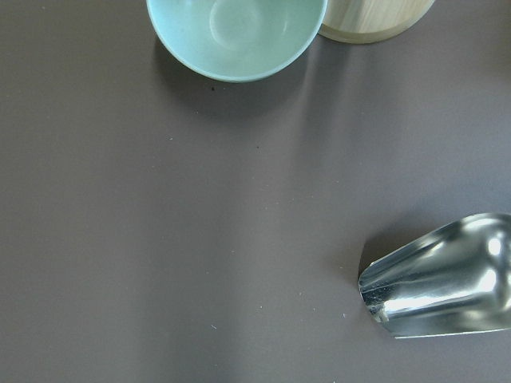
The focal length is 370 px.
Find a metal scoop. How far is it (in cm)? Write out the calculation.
Position in the image: (447, 280)
Endpoints: (433, 231), (440, 335)
Size in pixels = √((440 − 433)² + (335 − 231)²) = 104 px
Physical size ≈ 9.4 cm
Depth = focal length × physical size ÷ size in pixels = 370 × 9.4 ÷ 104 = 33.4 cm
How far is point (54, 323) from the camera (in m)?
0.343
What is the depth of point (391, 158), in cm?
33.1
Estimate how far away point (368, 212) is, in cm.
33.3
